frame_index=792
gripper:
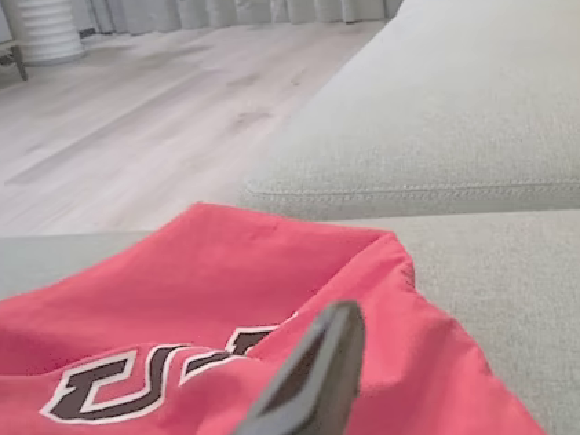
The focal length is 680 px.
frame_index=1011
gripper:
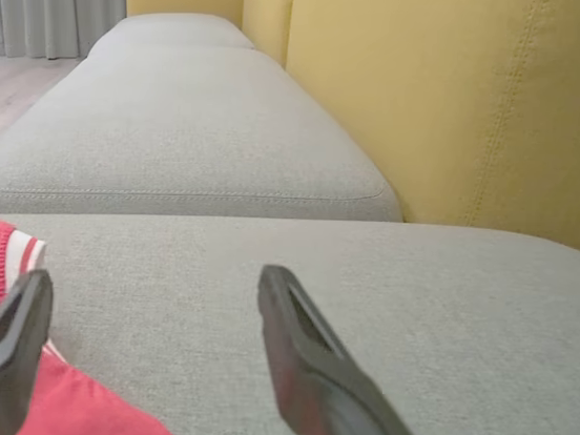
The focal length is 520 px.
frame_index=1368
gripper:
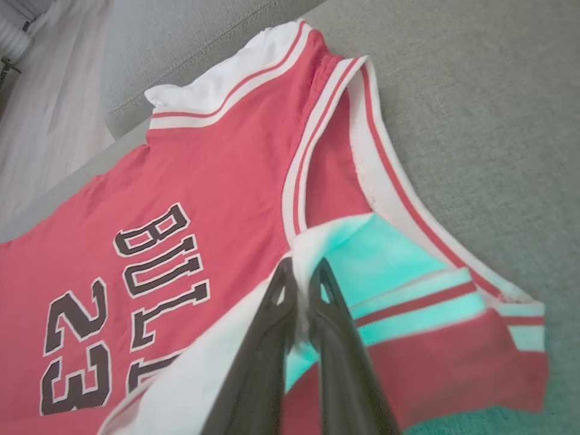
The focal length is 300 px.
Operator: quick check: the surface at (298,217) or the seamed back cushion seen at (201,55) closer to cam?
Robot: surface at (298,217)
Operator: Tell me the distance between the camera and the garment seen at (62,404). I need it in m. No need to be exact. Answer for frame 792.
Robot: 0.2
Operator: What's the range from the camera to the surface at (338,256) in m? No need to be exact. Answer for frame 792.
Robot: 0.3
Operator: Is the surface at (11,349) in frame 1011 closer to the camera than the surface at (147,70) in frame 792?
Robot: yes
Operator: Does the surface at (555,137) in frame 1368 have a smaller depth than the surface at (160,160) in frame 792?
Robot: yes
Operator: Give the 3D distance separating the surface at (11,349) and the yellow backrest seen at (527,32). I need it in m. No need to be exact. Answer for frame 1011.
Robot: 0.6
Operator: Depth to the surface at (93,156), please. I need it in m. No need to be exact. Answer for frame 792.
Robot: 2.1
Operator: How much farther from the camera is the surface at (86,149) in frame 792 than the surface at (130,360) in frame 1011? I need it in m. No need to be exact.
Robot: 1.9
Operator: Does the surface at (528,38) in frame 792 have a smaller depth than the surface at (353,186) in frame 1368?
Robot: no
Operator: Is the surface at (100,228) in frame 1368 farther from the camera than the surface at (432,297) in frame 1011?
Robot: no
